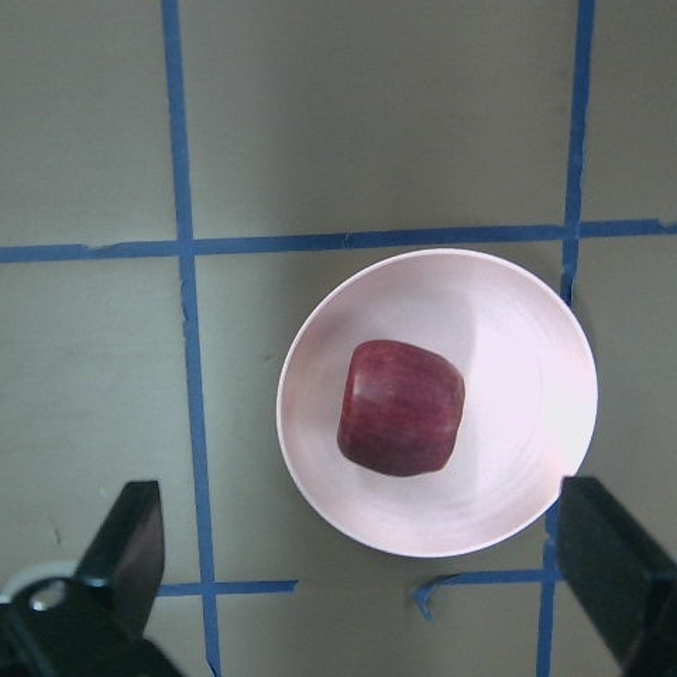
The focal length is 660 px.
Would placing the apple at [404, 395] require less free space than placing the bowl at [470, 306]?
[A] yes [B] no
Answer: A
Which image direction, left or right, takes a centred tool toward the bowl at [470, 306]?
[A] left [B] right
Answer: B
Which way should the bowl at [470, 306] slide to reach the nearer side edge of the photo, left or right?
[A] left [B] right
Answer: B
